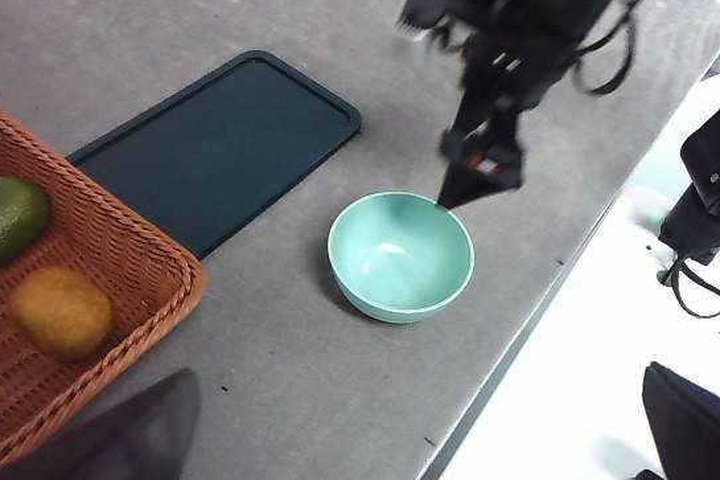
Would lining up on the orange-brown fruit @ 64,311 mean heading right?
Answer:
No
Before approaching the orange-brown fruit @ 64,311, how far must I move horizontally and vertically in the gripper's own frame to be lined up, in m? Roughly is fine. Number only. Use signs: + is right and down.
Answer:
(-0.24, 0.12)
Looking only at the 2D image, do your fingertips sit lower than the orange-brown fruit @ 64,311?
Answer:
Yes
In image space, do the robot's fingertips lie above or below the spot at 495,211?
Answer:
Below
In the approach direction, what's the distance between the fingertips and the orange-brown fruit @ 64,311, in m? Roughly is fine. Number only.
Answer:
0.26
